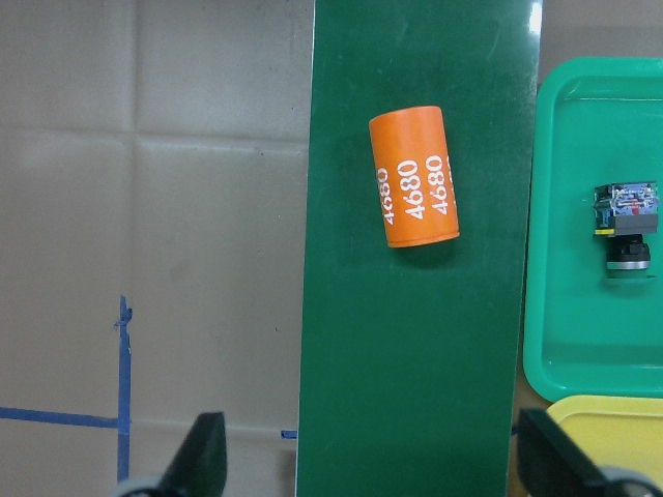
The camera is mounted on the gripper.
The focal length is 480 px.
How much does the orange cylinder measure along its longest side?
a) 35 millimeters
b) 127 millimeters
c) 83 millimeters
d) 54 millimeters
c
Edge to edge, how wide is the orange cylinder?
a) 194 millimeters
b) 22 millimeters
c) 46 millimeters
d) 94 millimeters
c
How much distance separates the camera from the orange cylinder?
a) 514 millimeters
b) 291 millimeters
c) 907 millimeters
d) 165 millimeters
b
